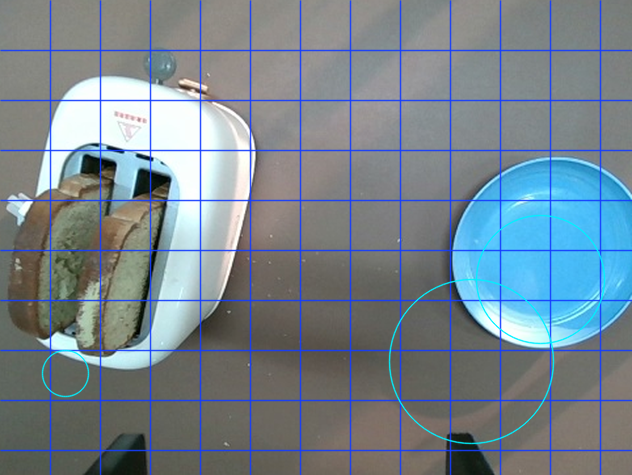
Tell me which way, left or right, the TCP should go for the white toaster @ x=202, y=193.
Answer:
left
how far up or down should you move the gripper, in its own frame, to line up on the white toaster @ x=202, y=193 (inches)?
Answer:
3.4 inches up
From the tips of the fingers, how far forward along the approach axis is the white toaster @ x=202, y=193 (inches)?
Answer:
8.7 inches
